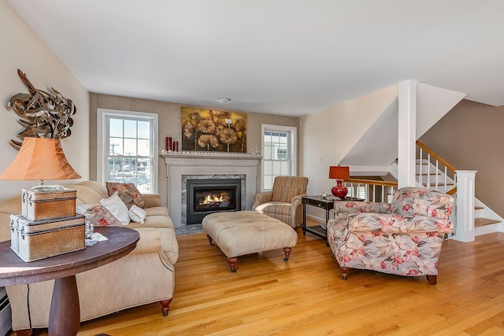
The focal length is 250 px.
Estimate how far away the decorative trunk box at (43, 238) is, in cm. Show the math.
Edges: (10, 238), (85, 238)
Actual span ≈ 35.2 cm
Span in pixels = 85 - 10 = 75 px
Distance from the camera = focal length · actual span / span in pixels = 250 · 35.2 / 75 = 117.3 cm
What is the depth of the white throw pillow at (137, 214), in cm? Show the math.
Edges: (135, 205), (135, 222)
Actual span ≈ 19.4 cm
Span in pixels = 222 - 205 = 17 px
Distance from the camera = focal length · actual span / span in pixels = 250 · 19.4 / 17 = 285.3 cm
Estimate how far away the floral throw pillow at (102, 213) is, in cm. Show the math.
Edges: (94, 204), (118, 226)
Actual span ≈ 24.8 cm
Span in pixels = √((118 - 94)² + (226 - 204)²) = 33 px
Distance from the camera = focal length · actual span / span in pixels = 250 · 24.8 / 33 = 187.9 cm
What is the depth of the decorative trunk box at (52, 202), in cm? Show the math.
Edges: (21, 204), (76, 204)
Actual span ≈ 26.8 cm
Span in pixels = 76 - 21 = 55 px
Distance from the camera = focal length · actual span / span in pixels = 250 · 26.8 / 55 = 121.8 cm
